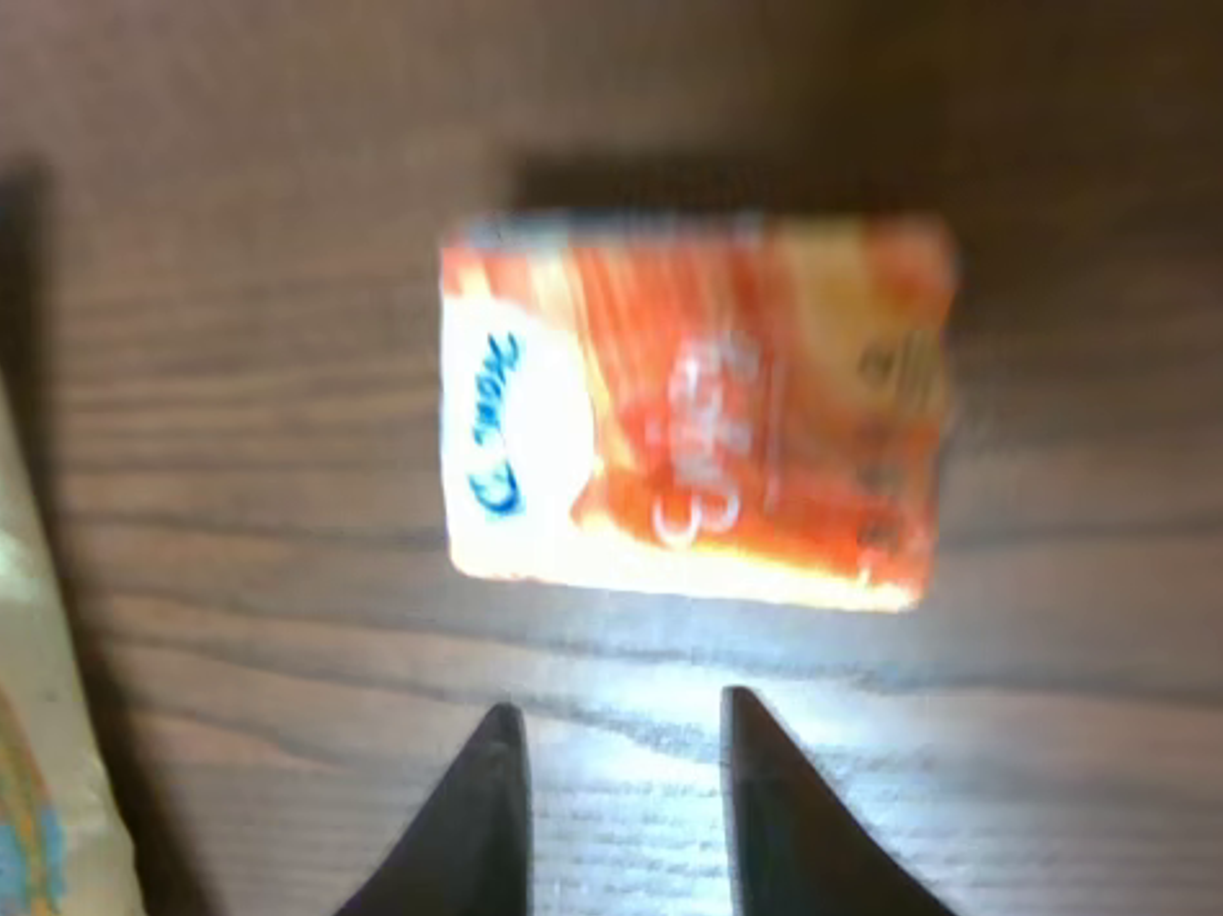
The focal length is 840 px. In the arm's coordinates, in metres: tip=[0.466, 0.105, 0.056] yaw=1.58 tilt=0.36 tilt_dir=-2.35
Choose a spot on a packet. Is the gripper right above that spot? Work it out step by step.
Packet: pixel (697, 365)
Where the gripper would land: (691, 592)
Gap right in the image: about 0.005 m
Gap up in the image: about 0.044 m
Image right, in the arm's axes = (cos(yaw), sin(yaw)) = (cos(1.58), sin(1.58)) = (-0.009, 1.000)
Image up, in the arm's axes = (-sin(yaw), cos(yaw)) = (-1.000, -0.009)
Move = gap right * image right + gap up * image up = 0.005 * (-0.009, 1.000) + 0.044 * (-1.000, -0.009) = (-0.044, 0.005) m
Target = tip + move = (0.466, 0.105) + (-0.044, 0.005) = (0.422, 0.110) m
Length of the move = sqrt((-0.044)^2 + 0.005^2) = 0.044 m
Lined up (within 0.02 m)? 0.044 >= 0.02, so no
